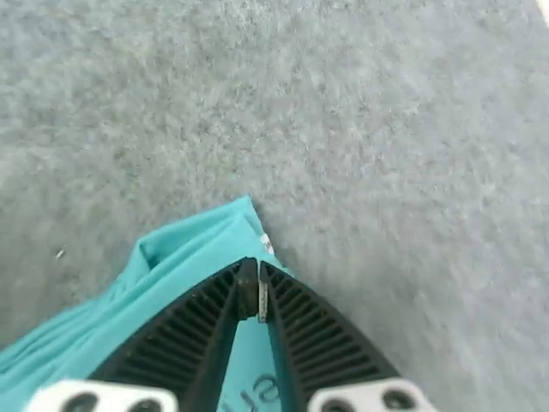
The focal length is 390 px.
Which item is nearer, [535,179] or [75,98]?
[75,98]

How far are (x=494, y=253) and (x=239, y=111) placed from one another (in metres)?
0.161

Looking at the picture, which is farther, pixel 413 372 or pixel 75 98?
pixel 413 372

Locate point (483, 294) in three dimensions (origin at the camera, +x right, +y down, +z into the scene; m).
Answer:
(0.110, 0.049, 0.214)

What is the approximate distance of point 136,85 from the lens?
0.170 meters

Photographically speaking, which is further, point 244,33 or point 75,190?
point 244,33

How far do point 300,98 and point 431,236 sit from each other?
0.100 metres

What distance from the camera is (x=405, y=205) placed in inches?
8.05

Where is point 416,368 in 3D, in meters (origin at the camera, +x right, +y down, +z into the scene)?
(0.068, 0.083, 0.198)

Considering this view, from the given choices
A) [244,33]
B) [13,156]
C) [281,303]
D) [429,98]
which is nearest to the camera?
[281,303]

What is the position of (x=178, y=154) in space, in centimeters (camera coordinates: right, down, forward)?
(-4.7, -2.3, 17.4)

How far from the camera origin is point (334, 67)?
0.654ft

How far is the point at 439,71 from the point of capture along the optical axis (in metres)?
0.219

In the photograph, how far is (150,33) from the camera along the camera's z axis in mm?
173

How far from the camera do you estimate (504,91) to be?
0.761ft

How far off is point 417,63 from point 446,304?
13.1 centimetres

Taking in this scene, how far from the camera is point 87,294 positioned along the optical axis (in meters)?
0.159

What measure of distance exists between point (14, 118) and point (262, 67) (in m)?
0.108

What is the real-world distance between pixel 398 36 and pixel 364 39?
0.071 feet

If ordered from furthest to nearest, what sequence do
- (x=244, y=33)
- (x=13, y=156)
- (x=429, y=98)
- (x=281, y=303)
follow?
(x=429, y=98)
(x=244, y=33)
(x=13, y=156)
(x=281, y=303)

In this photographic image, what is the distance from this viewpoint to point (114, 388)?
0.240 feet

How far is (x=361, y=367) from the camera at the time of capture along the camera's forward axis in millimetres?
84

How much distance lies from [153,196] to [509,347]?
0.674ft
